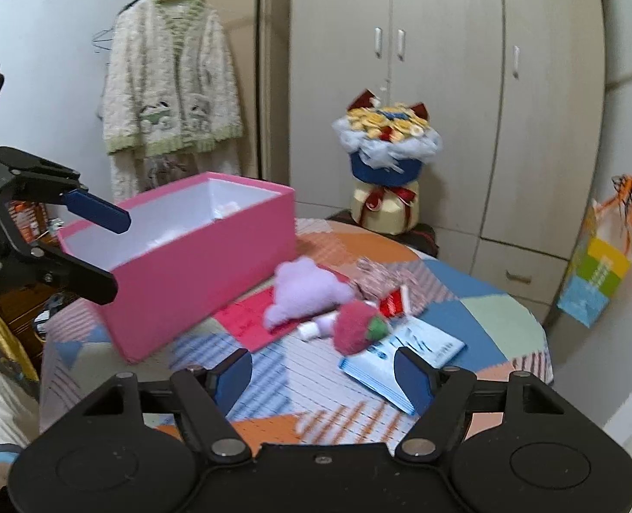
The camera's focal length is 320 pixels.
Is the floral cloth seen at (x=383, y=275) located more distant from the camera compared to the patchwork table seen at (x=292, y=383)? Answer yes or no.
Yes
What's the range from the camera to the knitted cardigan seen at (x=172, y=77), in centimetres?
92.7 cm
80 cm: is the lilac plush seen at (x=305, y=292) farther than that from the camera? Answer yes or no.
No
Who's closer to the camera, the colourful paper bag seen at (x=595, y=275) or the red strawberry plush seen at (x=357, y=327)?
The red strawberry plush
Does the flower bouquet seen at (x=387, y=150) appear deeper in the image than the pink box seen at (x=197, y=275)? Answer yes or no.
Yes
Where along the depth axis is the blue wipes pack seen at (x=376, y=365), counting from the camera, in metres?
0.259 m
